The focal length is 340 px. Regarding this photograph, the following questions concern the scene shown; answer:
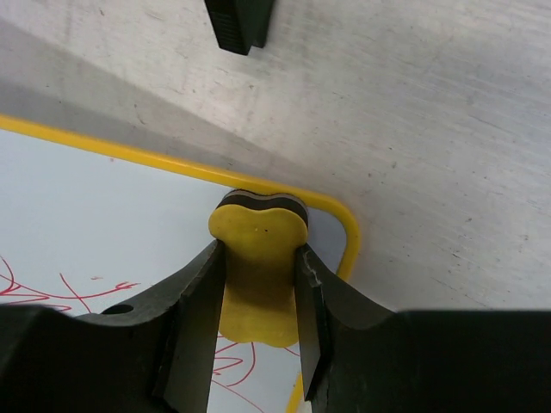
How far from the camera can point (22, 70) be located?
0.22 meters

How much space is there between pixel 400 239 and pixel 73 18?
0.684 feet

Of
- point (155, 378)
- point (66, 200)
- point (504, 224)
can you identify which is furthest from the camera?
point (66, 200)

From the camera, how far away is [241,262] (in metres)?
0.14

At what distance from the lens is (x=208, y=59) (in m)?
0.16

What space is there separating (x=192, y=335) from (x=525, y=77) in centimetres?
12.8

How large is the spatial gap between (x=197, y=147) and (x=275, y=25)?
0.233 ft

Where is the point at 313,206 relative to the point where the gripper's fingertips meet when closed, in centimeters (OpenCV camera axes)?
(2.3, -1.9, 0.1)

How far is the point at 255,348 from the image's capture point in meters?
0.21

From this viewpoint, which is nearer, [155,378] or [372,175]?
[155,378]

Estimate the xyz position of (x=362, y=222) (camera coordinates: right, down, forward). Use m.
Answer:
(0.038, 0.005, 0.148)

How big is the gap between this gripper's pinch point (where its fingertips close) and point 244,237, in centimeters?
1.6

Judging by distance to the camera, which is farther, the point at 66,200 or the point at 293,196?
the point at 66,200

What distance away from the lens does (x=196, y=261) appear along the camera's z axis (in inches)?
4.66

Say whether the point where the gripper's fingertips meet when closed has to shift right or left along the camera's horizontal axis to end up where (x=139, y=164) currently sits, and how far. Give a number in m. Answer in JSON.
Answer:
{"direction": "left", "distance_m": 0.057}

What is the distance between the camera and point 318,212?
0.15 meters

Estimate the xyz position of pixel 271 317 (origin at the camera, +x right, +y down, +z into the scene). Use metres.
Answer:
(-0.002, 0.048, 0.153)

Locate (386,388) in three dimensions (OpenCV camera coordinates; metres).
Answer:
(0.013, 0.021, 0.040)

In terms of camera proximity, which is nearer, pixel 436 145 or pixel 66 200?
pixel 436 145

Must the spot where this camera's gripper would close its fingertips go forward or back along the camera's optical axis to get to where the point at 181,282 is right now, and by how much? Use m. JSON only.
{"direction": "back", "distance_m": 0.053}

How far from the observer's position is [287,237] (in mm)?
134

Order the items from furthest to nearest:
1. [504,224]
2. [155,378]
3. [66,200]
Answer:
[66,200], [504,224], [155,378]

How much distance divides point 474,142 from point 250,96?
0.09 meters

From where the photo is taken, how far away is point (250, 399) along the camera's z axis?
232 mm

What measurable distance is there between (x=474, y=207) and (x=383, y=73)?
0.06m

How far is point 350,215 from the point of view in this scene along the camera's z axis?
149 mm

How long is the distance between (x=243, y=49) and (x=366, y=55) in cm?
4.6
